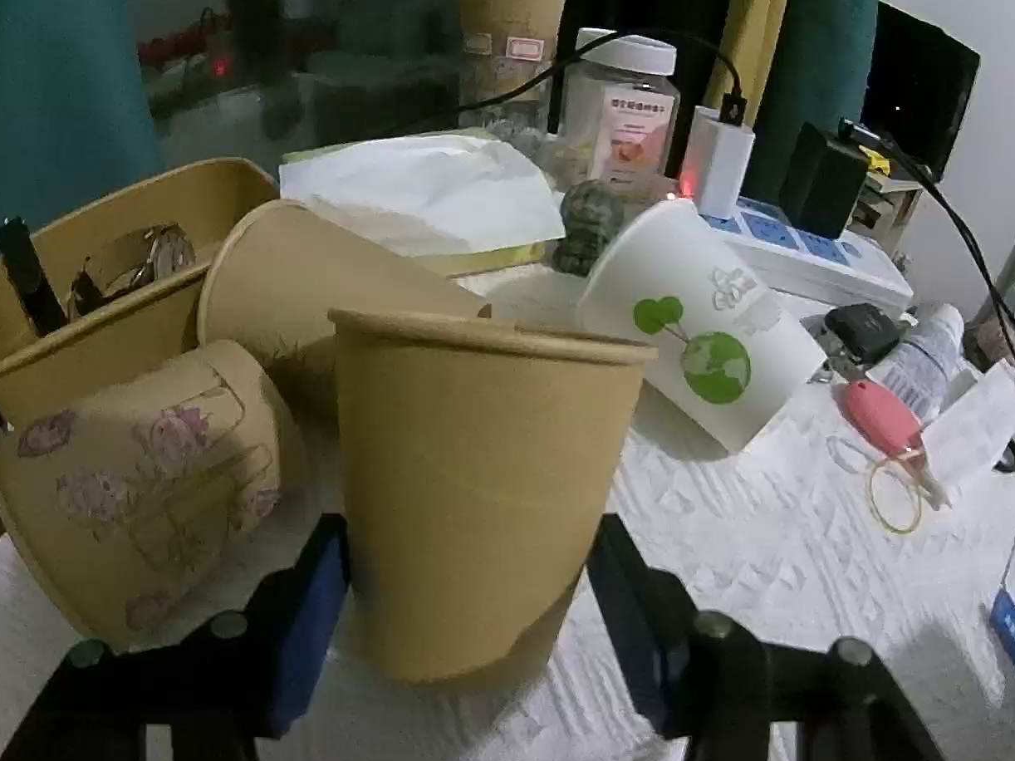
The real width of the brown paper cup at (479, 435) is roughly 54 mm.
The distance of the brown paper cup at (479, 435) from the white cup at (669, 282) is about 118 mm.
